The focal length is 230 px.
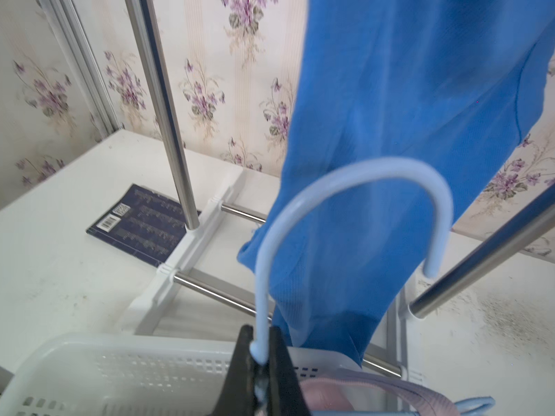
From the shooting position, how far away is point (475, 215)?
557 mm

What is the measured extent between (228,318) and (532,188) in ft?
2.042

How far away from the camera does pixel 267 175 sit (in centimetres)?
59.1

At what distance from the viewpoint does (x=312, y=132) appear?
0.075 metres

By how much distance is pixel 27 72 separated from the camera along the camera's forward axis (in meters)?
0.474

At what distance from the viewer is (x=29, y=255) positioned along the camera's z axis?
0.382 meters

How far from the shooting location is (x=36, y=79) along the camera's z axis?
1.612 feet

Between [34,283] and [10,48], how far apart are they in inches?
17.98

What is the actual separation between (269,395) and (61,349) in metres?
0.276

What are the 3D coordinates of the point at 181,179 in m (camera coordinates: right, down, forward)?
(-0.136, -0.038, 0.318)

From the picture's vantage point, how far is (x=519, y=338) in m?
0.407

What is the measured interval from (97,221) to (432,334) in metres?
0.628

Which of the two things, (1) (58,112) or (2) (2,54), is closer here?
(2) (2,54)

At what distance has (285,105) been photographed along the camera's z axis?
1.736 feet

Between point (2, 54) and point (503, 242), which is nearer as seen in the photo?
point (503, 242)

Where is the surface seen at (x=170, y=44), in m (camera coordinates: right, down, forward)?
(-0.244, -0.347, 0.509)

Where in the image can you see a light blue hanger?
[262, 295]

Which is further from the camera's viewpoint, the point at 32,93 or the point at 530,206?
the point at 32,93
